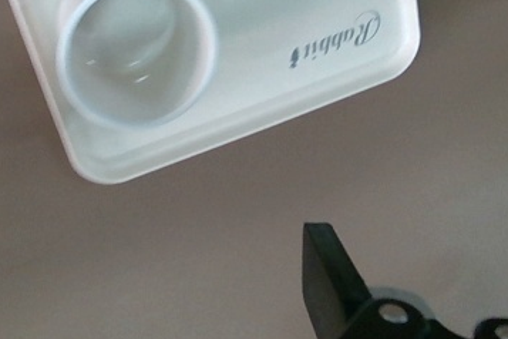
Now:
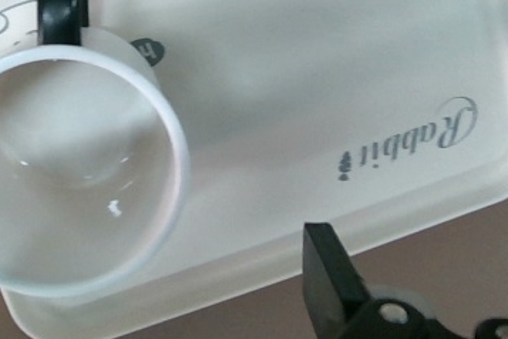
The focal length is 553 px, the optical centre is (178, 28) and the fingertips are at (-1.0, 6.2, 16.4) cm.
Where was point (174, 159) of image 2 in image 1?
[208, 46]
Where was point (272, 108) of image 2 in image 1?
[249, 19]
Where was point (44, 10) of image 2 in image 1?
out of view
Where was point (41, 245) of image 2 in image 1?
[117, 103]
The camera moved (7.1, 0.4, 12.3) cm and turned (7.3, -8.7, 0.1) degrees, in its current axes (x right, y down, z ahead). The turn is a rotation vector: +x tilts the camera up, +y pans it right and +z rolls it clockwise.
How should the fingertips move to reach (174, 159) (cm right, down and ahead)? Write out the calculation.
Match in image 1: (208, 46)
Lens distortion: small
With the camera's turn undone = (208, 46) rotated by (-7.3, 8.7, -0.1) degrees = (295, 118)
Disparity in x = 295 - 174 = 121 px
Pixels from centre = 295 - 178 = 117 px
Depth = (focal length * move right - pixels from centre * move ahead) / disparity = (553 * 7.1 - 117 * 12.3) / 121 = (3926.3 - 1439.1) / 121 = 2487.2 / 121 = 20.6 cm
Right of the camera = (x - centre x) * depth / focal length = (174 - 178) * 20.6 / 553 = -0.1 cm
Down from the camera = (y - centre y) * depth / focal length = (159 - 28) * 20.6 / 553 = 4.9 cm
Offset = (right, down, depth) - fingertips = (-0.1, 4.9, 20.6) - (-1.0, 6.2, 16.4) = (0.9, -1.3, 4.2) cm
Would closing now pinch that exact spot? no
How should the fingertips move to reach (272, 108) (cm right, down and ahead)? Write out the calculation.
Match in image 1: (249, 19)
Lens distortion: small
With the camera's turn undone = (249, 19) rotated by (-7.3, 8.7, -0.1) degrees = (338, 90)
Disparity in x = 338 - 272 = 66 px
Pixels from centre = 338 - 178 = 160 px
Depth = (focal length * move right - pixels from centre * move ahead) / disparity = (553 * 7.1 - 160 * 12.3) / 66 = (3926.3 - 1968) / 66 = 1958.3 / 66 = 29.7 cm
Right of the camera = (x - centre x) * depth / focal length = (272 - 178) * 29.7 / 553 = 5.0 cm
Down from the camera = (y - centre y) * depth / focal length = (108 - 28) * 29.7 / 553 = 4.3 cm
Offset = (right, down, depth) - fingertips = (5.0, 4.3, 29.7) - (-1.0, 6.2, 16.4) = (6.0, -1.9, 13.3) cm
Would closing now pinch that exact spot? no
